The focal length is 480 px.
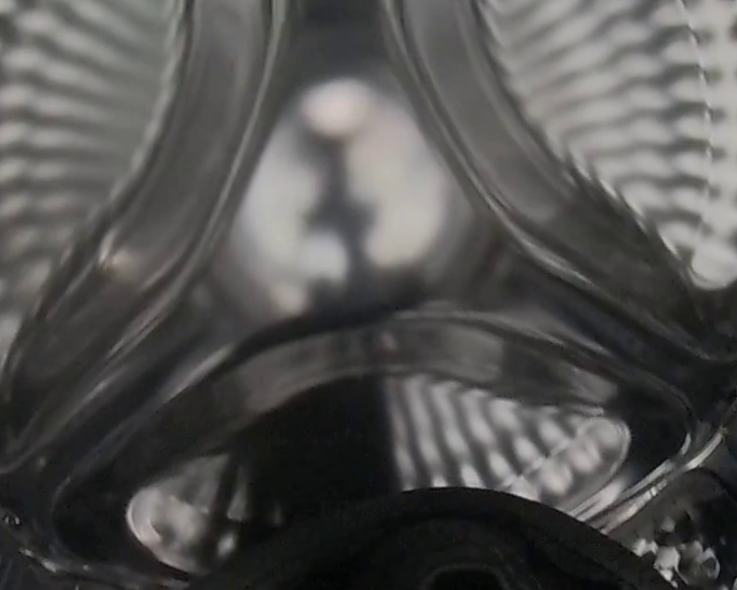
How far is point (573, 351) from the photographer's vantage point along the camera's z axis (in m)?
0.22

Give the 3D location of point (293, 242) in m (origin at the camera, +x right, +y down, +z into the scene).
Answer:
(-0.029, -0.020, 0.192)

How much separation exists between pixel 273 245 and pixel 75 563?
0.22 metres

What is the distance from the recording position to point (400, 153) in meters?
0.18

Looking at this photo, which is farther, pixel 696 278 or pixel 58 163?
pixel 696 278

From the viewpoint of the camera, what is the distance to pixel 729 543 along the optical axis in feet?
0.65

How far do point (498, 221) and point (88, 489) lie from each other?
243mm

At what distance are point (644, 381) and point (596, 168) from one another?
12.4 centimetres

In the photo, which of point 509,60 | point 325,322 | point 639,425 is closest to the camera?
point 509,60

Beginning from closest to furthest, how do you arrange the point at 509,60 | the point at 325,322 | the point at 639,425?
1. the point at 509,60
2. the point at 325,322
3. the point at 639,425

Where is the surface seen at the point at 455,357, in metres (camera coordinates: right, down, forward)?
(0.039, 0.028, 0.218)

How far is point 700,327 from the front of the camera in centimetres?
23.1

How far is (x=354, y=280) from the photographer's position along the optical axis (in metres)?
0.20

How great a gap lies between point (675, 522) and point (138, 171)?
328mm

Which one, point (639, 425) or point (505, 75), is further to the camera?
point (639, 425)

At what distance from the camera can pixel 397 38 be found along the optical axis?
16.8 centimetres

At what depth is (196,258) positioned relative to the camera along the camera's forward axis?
18.9 cm

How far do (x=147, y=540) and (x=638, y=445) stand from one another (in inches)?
11.85

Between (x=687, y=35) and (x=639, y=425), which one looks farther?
(x=639, y=425)

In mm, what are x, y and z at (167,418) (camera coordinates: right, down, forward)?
(-95, 53, 218)

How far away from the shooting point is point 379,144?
0.18 meters

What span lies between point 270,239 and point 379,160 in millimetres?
50

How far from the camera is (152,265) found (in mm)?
191
